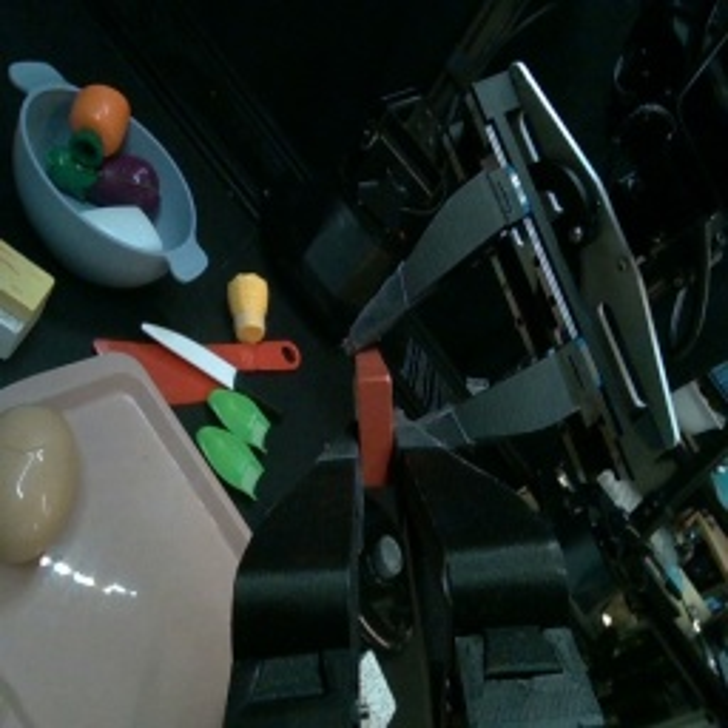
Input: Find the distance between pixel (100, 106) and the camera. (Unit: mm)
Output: Pixel (100, 106) sits about 325 mm away.
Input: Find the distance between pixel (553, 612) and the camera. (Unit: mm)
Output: Pixel (553, 612) sits about 72 mm away.
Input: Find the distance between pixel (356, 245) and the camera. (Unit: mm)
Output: Pixel (356, 245) sits about 519 mm away.
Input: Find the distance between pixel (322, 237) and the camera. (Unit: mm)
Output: Pixel (322, 237) sits about 528 mm away.
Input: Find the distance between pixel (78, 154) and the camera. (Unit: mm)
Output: Pixel (78, 154) sits about 326 mm away.
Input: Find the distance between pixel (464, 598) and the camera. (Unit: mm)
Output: Pixel (464, 598) sits about 71 mm away.
